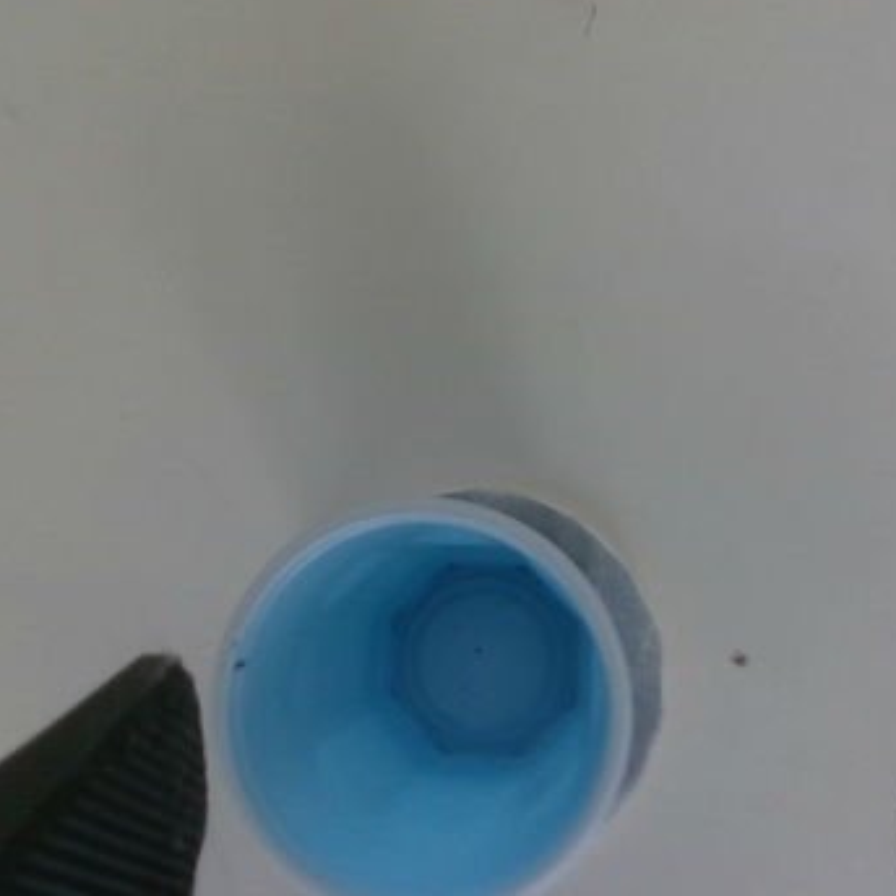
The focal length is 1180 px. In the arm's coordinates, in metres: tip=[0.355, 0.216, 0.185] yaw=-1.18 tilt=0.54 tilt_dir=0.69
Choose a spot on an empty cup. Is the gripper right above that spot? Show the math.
Empty cup: at (436, 701)
Spot straight below the gripper: (645, 667)
Offset right in the image ≈ -0.048 m
Offset up in the image ≈ -0.008 m
Image right, in the arm's axes = (cos(yaw), sin(yaw)) = (cos(-1.18), sin(-1.18)) = (0.381, -0.925)
Image up, in the arm's axes = (-sin(yaw), cos(yaw)) = (0.925, 0.381)
Move = offset right * image right + offset up * image up = -0.048 * (0.381, -0.925) + (-0.008) * (0.925, 0.381) = (-0.026, 0.041) m
Goal = tip + move = (0.355, 0.216) + (-0.026, 0.041) = (0.329, 0.257) m
Length of the move = sqrt((-0.026)^2 + 0.041^2) = 0.049 m
Lined up (within 0.02 m)? 0.049 >= 0.02, so no
